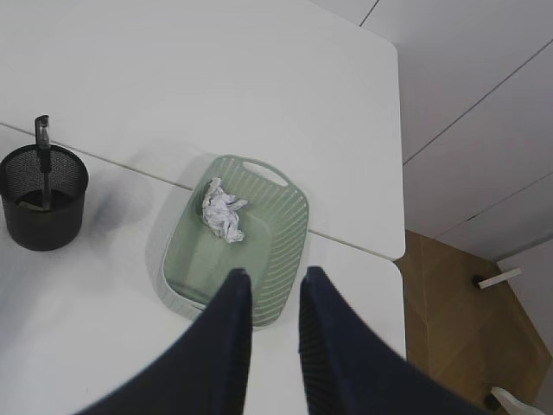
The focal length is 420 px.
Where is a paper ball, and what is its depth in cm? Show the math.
Location: (223, 212)
Opposite edges: (210, 229), (237, 198)
Size in the image = sqrt((237 - 210)^2 + (229 - 198)^2) = 41 px
Physical size ≈ 5.7 cm
Depth = focal length * physical size / size in the image = 420 * 5.7 / 41 = 58.4 cm
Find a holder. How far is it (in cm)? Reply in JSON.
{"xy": [42, 194], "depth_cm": 51.5}
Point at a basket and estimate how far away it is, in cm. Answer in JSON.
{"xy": [238, 243], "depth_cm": 60.4}
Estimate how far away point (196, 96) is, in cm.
71.0
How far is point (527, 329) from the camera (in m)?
1.696
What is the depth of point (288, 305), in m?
0.589
